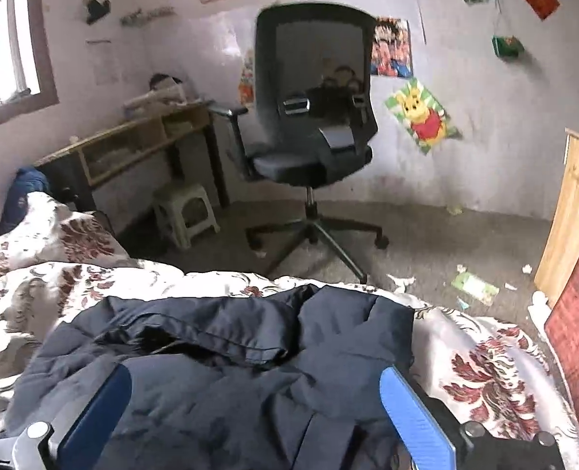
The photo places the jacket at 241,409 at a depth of 21.9 cm.
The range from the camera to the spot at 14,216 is 65.9 cm.
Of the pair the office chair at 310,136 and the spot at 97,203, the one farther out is the spot at 97,203.
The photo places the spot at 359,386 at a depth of 23.0 cm.
